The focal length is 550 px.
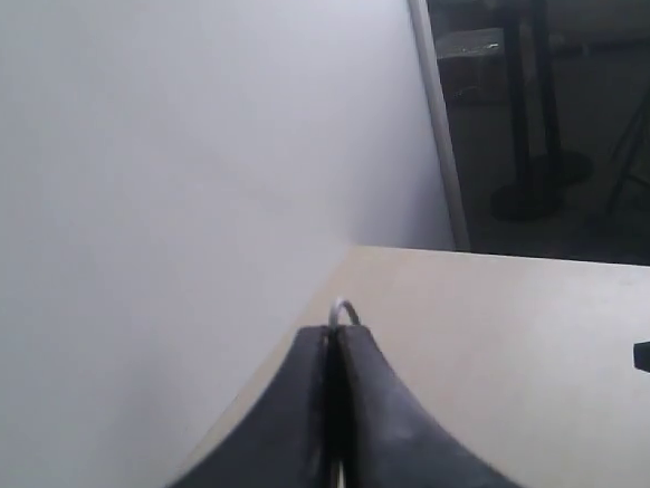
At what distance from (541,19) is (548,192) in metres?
0.79

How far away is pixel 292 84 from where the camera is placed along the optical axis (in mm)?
1003

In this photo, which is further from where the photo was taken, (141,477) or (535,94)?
(535,94)

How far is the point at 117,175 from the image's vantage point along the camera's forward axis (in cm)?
70.8

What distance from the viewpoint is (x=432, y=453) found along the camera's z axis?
0.235ft

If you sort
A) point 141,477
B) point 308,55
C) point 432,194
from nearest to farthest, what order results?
point 141,477, point 308,55, point 432,194

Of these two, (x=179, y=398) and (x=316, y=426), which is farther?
(x=179, y=398)

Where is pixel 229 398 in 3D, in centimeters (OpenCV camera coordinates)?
(-15.8, 25.4, 92.7)

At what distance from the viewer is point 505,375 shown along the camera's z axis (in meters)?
0.82

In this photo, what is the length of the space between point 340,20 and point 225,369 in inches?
28.69

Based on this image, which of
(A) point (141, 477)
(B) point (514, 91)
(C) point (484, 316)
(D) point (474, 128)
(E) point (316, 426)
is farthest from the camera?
(D) point (474, 128)

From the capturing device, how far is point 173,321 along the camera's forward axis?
807 mm

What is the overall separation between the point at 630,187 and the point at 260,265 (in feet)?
6.53

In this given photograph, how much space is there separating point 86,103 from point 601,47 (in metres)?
3.06

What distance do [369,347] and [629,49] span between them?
3414 millimetres

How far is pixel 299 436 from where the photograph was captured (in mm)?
77

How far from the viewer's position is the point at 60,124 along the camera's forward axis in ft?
2.10

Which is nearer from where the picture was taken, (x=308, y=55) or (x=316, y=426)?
(x=316, y=426)

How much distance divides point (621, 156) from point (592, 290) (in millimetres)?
1880

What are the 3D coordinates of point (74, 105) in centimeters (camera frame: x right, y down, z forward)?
(-29.7, -16.4, 65.0)

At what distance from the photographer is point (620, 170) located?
2415 millimetres

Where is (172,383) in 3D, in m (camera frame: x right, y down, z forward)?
(-0.223, 0.203, 0.818)

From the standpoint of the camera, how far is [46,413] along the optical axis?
0.66 metres
